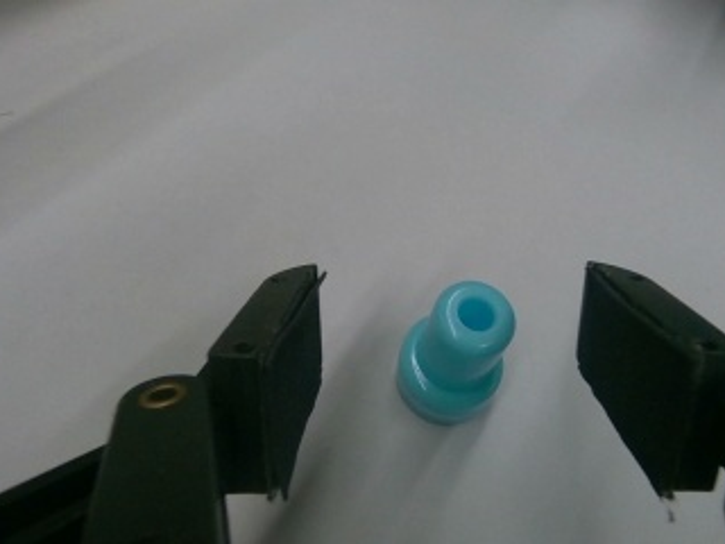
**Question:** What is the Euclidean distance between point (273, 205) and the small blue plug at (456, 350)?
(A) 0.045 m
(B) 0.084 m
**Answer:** B

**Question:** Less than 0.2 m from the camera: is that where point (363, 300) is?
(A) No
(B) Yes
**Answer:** B

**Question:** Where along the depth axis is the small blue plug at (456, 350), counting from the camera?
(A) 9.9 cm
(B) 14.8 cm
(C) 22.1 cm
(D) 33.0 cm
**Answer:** A

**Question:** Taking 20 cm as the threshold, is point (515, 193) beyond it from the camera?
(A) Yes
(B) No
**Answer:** B

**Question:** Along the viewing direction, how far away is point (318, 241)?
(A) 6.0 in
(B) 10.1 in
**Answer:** A

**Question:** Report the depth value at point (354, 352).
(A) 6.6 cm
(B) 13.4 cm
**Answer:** B

